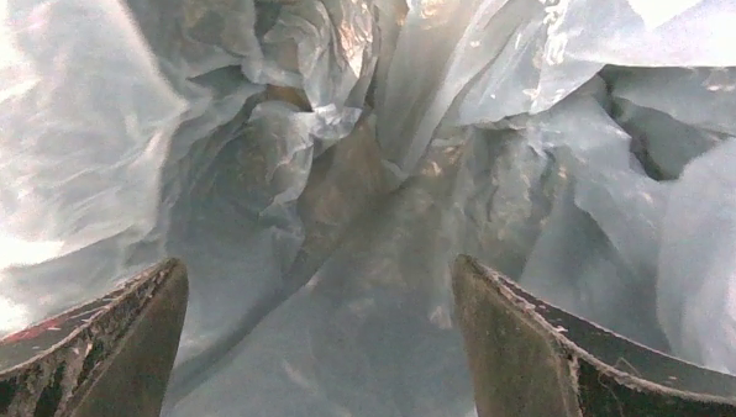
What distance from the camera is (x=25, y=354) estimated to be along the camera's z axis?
76 millimetres

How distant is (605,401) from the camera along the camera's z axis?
72mm

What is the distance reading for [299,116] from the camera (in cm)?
23.6

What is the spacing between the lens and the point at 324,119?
236 millimetres

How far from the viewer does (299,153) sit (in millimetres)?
243

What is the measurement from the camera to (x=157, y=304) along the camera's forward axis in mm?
120

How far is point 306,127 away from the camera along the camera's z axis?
0.236 meters

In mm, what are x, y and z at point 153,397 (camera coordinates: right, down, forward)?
(-49, 43, 119)

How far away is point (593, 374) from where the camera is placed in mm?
76

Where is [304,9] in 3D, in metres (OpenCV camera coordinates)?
(-0.028, -0.086, 0.226)

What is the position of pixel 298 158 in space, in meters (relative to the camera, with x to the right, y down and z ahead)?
(-0.032, -0.023, 0.243)

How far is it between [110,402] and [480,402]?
0.263ft

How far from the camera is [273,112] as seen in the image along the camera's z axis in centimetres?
23.6
